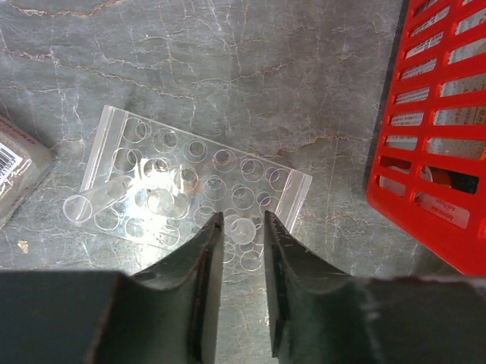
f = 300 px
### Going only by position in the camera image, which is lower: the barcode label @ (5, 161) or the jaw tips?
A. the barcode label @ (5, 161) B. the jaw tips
B

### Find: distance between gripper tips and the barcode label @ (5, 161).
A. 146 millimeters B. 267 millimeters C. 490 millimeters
A

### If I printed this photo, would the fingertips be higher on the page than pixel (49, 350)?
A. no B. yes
B

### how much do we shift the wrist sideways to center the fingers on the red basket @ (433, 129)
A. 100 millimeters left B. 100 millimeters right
B

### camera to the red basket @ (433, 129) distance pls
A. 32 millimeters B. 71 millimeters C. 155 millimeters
C

